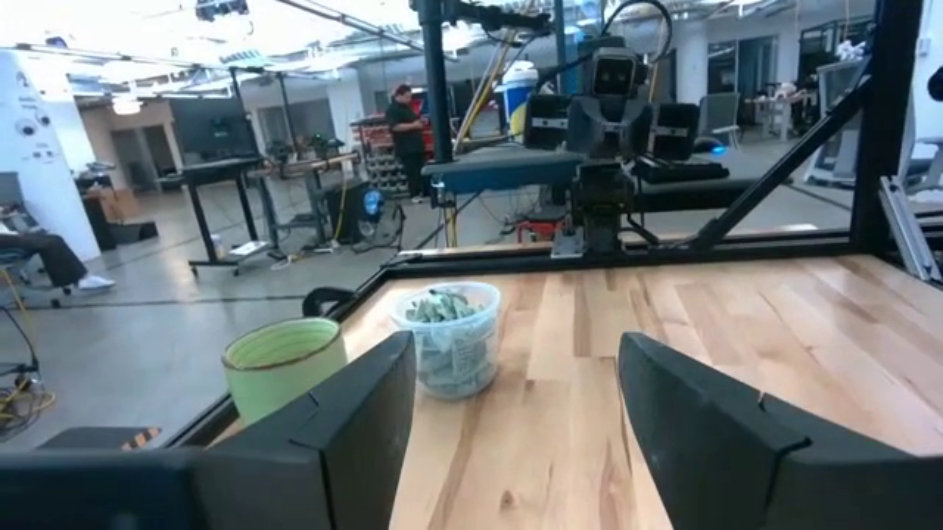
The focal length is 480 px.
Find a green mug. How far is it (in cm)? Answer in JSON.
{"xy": [283, 358], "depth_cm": 34.8}
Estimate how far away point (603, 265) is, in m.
0.55
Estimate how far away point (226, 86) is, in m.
3.82
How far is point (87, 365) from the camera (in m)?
2.29
